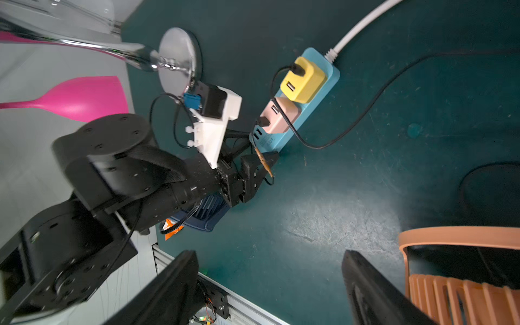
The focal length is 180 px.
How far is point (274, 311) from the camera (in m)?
0.36
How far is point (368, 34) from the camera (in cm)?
21.8
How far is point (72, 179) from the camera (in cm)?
14.1
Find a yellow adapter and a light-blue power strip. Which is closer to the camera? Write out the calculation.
Yellow adapter: at (300, 88), depth ≈ 21.4 cm
Light-blue power strip: at (269, 142), depth ≈ 28.4 cm
Depths: 21.4 < 28.4
Closer: yellow adapter
